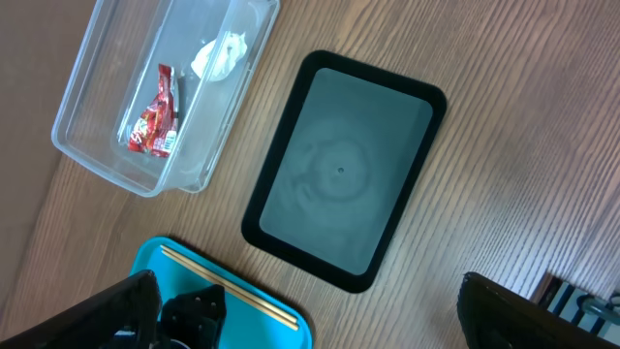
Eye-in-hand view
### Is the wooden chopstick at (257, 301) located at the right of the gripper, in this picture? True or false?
False

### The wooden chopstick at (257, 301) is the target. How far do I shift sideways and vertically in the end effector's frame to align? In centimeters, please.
7.4 cm to the left; 28.8 cm down

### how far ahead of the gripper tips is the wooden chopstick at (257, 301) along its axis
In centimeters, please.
26.4 cm

